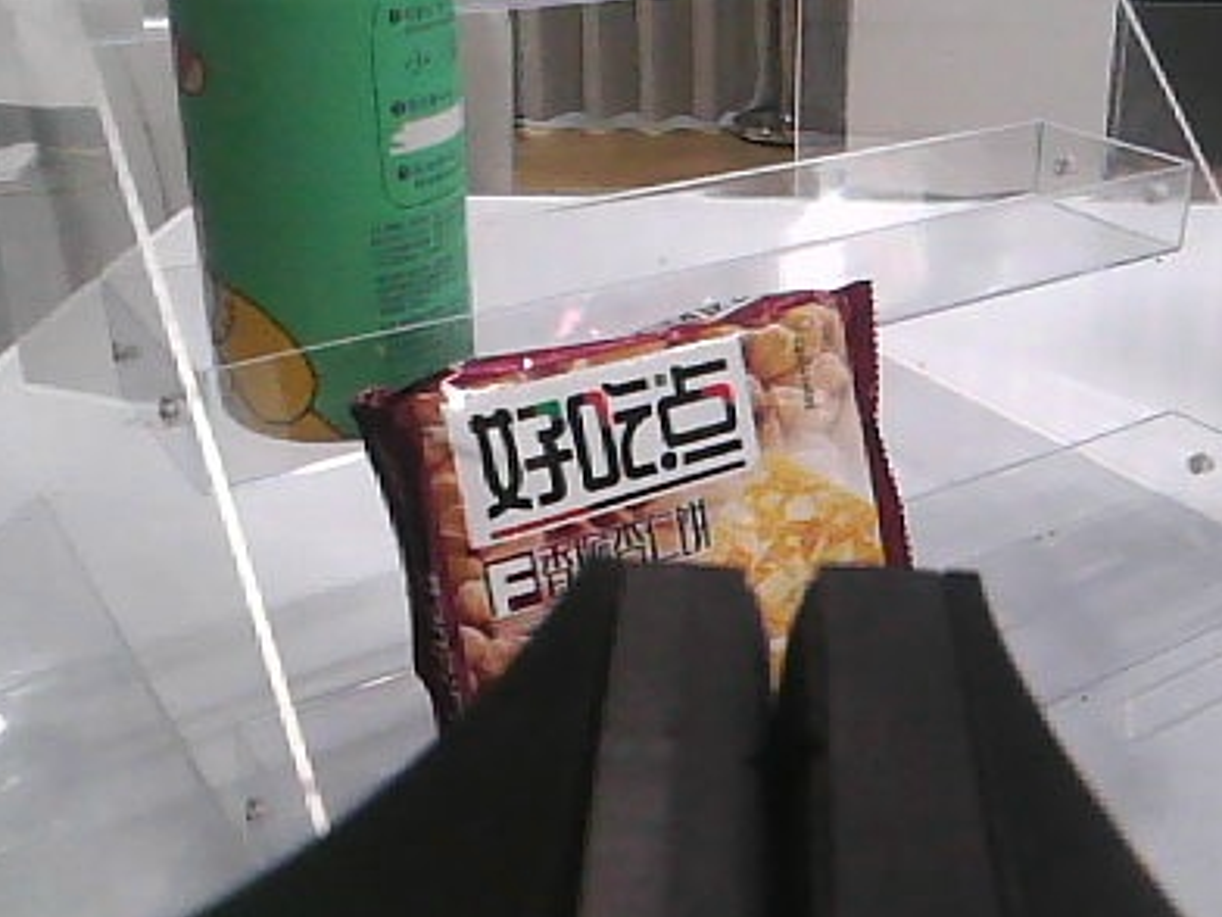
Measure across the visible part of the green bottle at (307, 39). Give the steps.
Real size ≈ 6.3 cm
Endpoints: (174, 55), (453, 22)
Size in the image = √((453 - 174)² + (55 - 22)²) = 281 px
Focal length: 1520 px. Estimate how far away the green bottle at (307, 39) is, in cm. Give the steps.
Depth = focal length · real size / size in the image = 1520 · 6.3 / 281 = 34.1 cm
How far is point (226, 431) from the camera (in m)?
0.379
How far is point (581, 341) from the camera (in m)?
0.392
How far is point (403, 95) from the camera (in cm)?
35.9
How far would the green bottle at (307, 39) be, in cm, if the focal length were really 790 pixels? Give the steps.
Depth = focal length · real size / size in the image = 790 · 6.3 / 281 = 17.7 cm
